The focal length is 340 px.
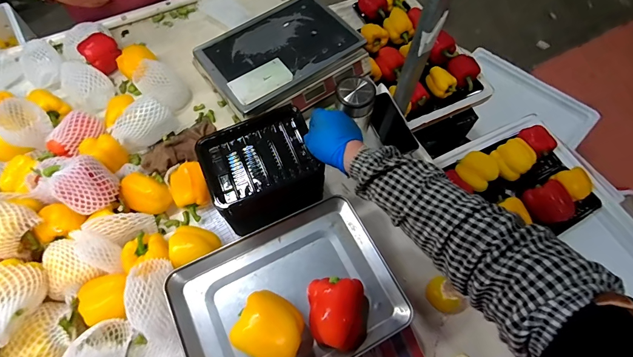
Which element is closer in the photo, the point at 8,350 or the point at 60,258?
the point at 8,350

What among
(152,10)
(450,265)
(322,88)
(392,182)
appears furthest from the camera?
(152,10)

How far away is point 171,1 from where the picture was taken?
0.975m

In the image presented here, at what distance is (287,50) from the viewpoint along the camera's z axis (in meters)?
0.773

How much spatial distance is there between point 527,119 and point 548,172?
0.567 feet

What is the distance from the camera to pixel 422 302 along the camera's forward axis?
646 millimetres

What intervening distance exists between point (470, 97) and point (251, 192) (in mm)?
929

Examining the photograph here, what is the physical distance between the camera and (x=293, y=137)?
0.601 m

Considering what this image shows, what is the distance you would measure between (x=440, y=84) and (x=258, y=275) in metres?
0.898

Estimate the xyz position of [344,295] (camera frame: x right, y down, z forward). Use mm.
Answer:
(39, 164, 481)

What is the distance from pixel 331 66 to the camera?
76.9cm

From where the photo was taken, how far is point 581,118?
174.2 centimetres

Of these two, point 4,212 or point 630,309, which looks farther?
point 4,212

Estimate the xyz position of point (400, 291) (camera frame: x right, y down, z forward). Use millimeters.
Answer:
(133, 179, 544)

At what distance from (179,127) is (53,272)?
0.379m

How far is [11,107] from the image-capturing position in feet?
2.222

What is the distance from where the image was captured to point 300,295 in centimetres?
54.9

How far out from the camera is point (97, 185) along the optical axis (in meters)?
0.618

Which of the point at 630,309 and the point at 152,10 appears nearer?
the point at 630,309

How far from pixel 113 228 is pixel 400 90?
2.130 ft

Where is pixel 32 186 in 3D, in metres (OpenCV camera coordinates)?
(-0.536, 0.015, 0.646)

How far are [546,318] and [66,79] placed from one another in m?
0.993

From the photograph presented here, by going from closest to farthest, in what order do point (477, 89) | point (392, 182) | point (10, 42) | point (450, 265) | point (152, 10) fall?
1. point (450, 265)
2. point (392, 182)
3. point (152, 10)
4. point (477, 89)
5. point (10, 42)
